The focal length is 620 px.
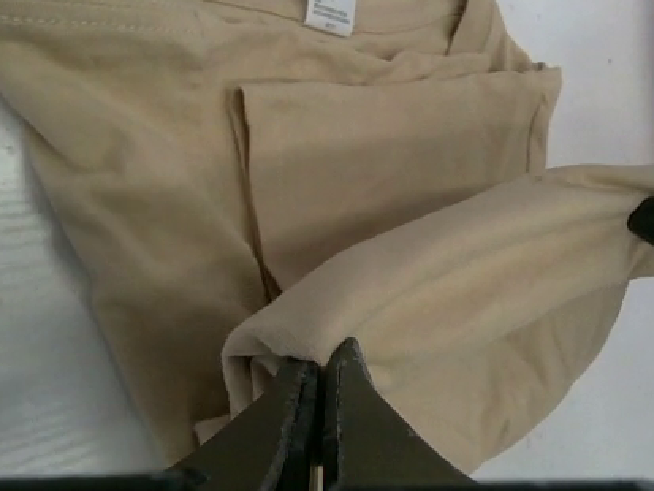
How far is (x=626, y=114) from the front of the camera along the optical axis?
486 millimetres

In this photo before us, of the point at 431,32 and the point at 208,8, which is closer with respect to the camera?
the point at 208,8

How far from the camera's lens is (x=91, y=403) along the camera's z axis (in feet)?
0.620

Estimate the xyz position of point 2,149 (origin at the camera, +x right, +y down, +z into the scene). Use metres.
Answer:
(-0.089, -0.026, 0.175)

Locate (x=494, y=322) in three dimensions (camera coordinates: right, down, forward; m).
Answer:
(0.060, 0.028, 0.219)

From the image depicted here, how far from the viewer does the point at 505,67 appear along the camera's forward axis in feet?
1.114

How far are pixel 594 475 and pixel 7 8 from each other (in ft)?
1.435

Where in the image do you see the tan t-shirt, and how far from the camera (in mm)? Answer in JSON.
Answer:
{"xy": [151, 162], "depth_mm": 189}

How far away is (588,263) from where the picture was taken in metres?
0.250

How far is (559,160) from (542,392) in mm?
160

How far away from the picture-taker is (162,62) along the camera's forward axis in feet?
0.638

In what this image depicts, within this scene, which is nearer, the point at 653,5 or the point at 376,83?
the point at 376,83

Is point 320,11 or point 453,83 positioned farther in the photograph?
point 453,83

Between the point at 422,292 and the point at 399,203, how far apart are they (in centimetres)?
10.0

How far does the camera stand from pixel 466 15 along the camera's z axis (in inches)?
12.40

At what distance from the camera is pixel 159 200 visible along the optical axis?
191 mm

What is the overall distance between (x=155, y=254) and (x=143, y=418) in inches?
2.05

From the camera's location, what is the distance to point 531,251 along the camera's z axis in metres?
0.228
